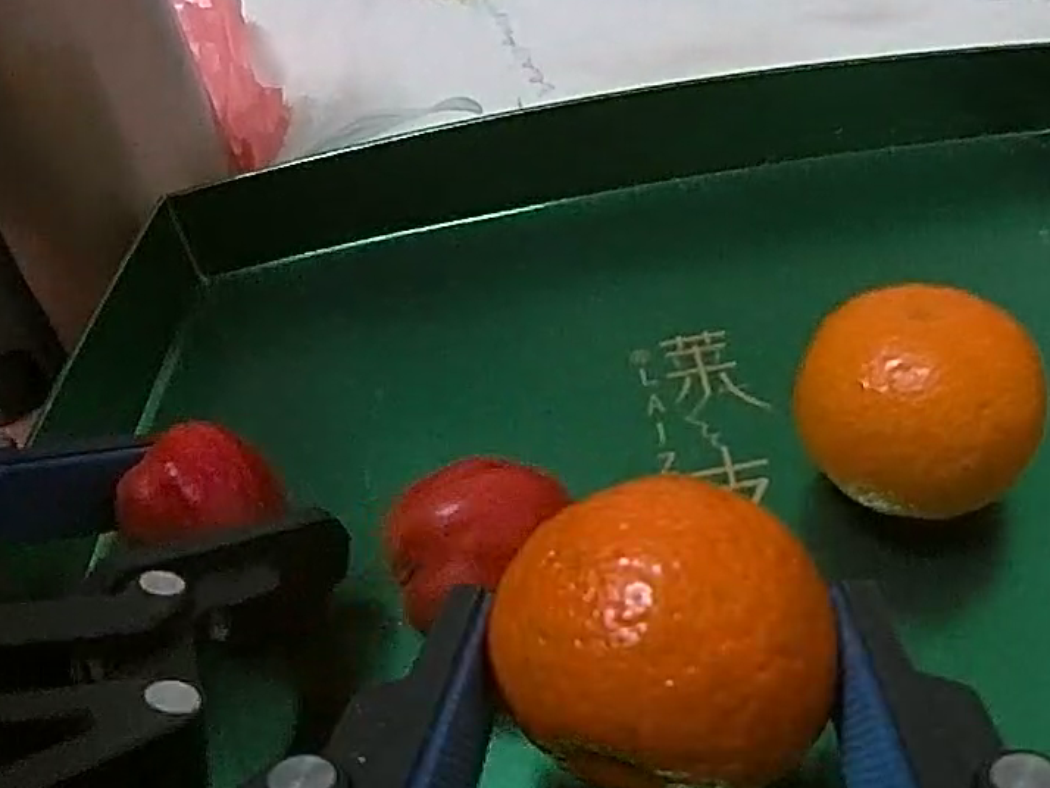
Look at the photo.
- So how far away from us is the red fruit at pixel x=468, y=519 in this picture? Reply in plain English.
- The camera is 0.140 m from the red fruit at pixel x=468, y=519.
